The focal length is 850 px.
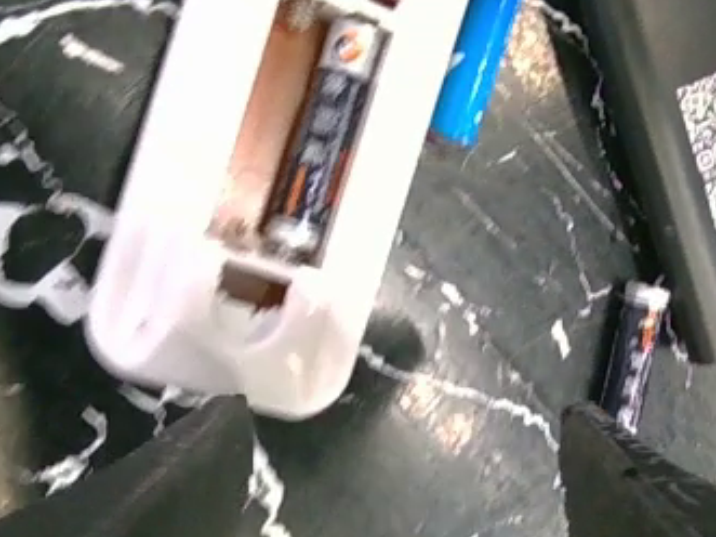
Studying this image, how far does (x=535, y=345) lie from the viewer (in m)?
0.190

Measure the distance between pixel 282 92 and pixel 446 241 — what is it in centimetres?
4.8

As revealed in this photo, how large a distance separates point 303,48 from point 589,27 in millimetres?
65

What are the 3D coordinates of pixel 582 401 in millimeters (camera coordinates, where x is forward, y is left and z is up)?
(195, -53, -31)

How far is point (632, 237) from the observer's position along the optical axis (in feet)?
0.639

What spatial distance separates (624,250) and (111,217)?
0.372 feet

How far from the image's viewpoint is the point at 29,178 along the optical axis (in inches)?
6.15

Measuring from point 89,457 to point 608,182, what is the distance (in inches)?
4.95

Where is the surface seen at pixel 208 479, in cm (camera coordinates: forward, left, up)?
(11.7, 2.1, -2.9)

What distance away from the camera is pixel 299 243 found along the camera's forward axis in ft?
0.500

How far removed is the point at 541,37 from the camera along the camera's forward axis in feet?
0.602

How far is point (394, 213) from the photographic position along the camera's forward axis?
0.526 feet

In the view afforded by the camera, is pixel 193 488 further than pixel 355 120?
No

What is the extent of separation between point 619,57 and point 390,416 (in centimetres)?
9.1

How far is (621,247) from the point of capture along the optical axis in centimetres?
19.4

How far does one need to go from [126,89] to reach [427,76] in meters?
0.055

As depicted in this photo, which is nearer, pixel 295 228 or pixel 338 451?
pixel 295 228

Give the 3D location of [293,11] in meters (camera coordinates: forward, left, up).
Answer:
(0.152, 0.011, 0.045)

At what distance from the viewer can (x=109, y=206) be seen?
16.1cm

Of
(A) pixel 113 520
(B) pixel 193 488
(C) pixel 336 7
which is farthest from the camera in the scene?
(C) pixel 336 7

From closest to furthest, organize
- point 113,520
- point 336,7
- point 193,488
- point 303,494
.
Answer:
point 113,520, point 193,488, point 336,7, point 303,494

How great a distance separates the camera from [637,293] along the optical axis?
7.43 inches

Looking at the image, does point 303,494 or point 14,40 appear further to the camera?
point 303,494
